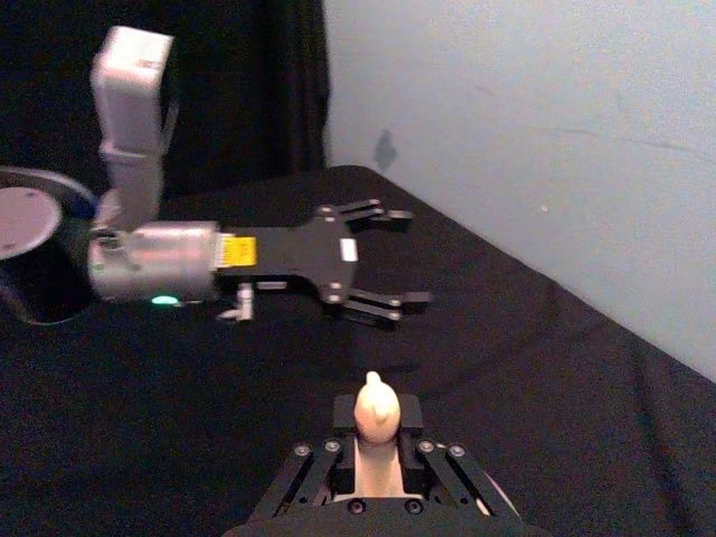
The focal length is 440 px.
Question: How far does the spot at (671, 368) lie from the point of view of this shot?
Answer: 39.2 centimetres.

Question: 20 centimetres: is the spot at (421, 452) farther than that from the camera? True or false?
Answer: False.

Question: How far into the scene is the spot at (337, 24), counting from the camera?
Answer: 76.7 centimetres.

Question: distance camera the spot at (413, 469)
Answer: 13.0 centimetres.

